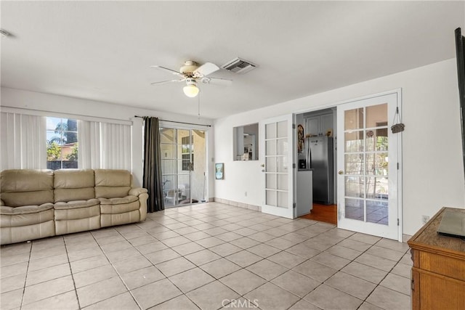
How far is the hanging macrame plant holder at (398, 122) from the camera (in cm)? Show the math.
Edges: (398, 107), (391, 132)
Real size ≈ 38.8 cm
Size in pixels = sqrt((398 - 391)^2 + (132 - 107)^2) = 26 px
Focal length ≈ 220 px
Depth = focal length * real size / size in pixels = 220 * 38.8 / 26 = 328.3 cm
